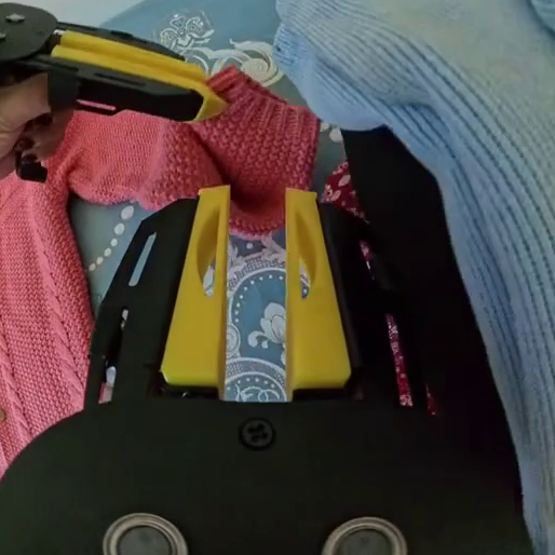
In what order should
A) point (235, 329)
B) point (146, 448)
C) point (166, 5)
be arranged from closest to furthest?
point (146, 448) < point (235, 329) < point (166, 5)

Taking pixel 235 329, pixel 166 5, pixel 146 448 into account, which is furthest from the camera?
pixel 166 5

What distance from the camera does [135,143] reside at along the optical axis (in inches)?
12.20

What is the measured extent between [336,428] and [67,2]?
735mm

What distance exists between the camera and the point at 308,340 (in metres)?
0.074

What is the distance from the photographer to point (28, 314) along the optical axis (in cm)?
30.8

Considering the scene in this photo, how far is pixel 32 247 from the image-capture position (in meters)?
0.324

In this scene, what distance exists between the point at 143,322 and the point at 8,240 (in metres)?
0.439

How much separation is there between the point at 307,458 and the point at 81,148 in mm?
430

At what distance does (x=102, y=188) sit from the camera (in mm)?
304

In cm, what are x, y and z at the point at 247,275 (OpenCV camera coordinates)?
(-2.8, -0.1, 28.1)

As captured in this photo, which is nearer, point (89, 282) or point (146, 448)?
point (146, 448)

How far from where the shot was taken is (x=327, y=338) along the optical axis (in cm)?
7.4

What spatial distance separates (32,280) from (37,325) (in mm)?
62

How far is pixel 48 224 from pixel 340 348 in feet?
1.227

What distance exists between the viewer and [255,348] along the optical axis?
273mm

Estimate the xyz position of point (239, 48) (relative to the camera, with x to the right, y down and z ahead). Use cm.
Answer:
(-5.0, -30.3, 32.2)

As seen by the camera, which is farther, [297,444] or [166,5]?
[166,5]

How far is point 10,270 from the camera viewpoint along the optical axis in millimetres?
323

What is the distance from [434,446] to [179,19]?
56.5cm

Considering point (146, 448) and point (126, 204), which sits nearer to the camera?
point (146, 448)

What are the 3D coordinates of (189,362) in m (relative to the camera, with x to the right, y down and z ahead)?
(-0.020, 0.020, 0.068)

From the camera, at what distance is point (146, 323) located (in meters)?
0.072
